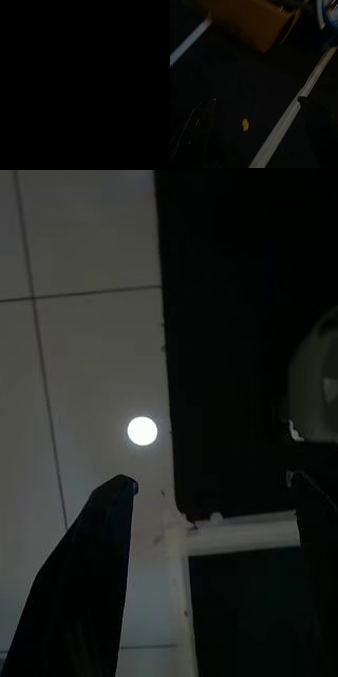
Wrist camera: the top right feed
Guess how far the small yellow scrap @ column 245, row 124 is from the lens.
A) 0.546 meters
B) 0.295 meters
A) 0.546 meters

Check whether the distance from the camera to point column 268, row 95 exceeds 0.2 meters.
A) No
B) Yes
B) Yes

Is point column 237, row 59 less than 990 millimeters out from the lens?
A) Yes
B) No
A) Yes

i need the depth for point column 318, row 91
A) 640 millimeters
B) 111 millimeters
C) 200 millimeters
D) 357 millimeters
A) 640 millimeters

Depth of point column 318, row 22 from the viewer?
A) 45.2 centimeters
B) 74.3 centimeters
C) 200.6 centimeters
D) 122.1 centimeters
A) 45.2 centimeters

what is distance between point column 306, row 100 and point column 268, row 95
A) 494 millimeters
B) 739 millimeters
A) 494 millimeters

